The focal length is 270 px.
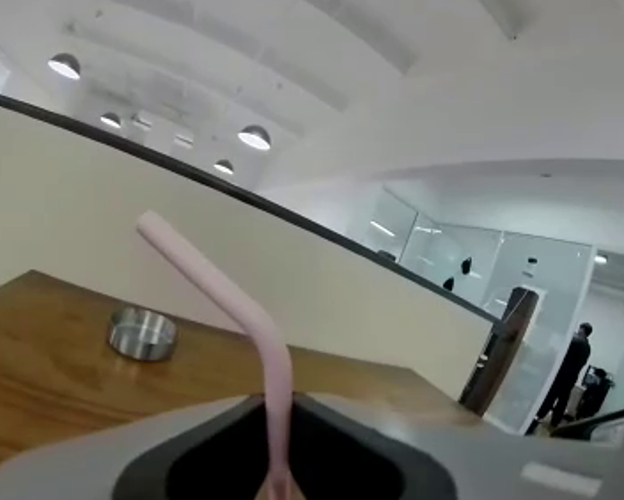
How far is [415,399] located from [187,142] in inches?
256.88

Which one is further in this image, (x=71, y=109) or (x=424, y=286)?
(x=71, y=109)

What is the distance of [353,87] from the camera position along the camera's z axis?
3.90 metres

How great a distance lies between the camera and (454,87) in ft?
9.11

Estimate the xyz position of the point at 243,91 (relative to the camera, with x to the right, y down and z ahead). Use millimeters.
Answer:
(-1223, -3010, 4544)

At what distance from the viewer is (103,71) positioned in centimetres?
396.3

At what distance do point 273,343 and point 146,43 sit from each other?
575.5 centimetres

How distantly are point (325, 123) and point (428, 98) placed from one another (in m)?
2.24

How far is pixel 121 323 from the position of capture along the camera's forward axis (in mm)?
310

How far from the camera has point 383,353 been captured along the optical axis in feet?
2.53

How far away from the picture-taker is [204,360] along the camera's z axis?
1.220 feet

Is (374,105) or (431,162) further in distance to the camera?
(374,105)

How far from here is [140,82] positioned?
441.5cm

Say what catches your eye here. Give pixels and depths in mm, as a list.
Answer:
- straw [272, 366]: 90 mm

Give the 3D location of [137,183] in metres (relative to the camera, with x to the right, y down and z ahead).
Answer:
(-0.309, -0.124, 0.415)

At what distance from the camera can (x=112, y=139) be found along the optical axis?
15.07 inches

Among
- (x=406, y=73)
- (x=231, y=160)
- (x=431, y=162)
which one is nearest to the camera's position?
(x=431, y=162)

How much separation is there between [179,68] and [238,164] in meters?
2.53
